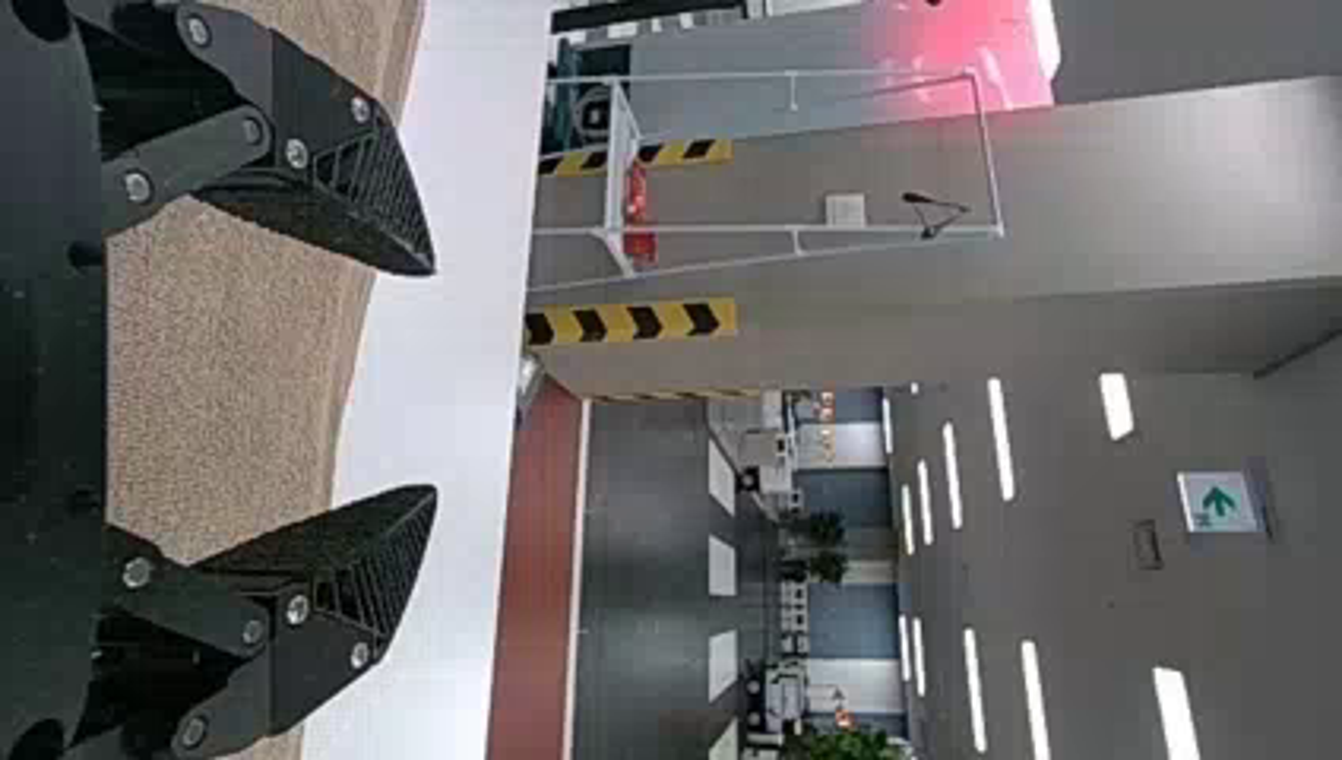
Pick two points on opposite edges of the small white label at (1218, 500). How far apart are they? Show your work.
Physical size: about 21.5 cm
Edge pixels: (1218, 473), (1218, 530)
Apparent size = 530 - 473 = 57 px
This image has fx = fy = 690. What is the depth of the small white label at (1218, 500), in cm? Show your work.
Distance from the camera = focal length * physical size / apparent size = 690 * 21.5 / 57 = 260.3 cm
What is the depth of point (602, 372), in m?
2.667
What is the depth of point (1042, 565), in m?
5.294
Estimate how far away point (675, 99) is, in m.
2.479
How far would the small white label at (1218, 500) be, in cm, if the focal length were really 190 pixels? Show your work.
Distance from the camera = focal length * physical size / apparent size = 190 * 21.5 / 57 = 71.7 cm
